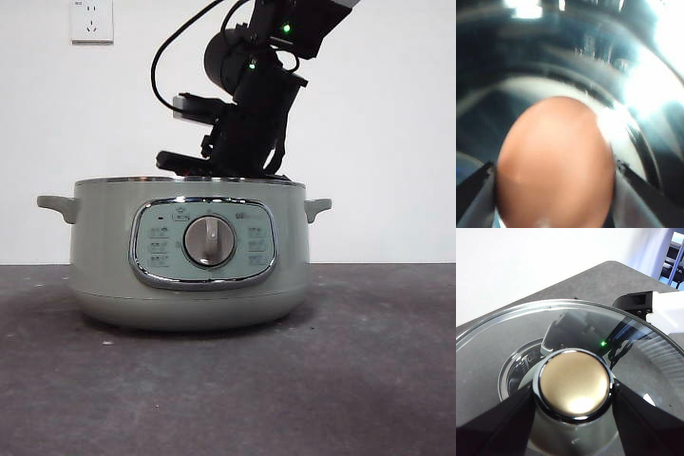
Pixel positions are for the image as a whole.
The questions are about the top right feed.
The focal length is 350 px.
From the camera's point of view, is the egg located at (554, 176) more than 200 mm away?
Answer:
No.
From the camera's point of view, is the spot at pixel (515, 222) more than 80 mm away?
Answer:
Yes.
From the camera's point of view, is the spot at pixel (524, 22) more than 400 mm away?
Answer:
No.
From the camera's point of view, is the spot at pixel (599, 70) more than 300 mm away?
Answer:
No.
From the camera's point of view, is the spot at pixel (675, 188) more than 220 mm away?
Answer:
No.
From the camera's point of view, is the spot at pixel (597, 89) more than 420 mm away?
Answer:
No.
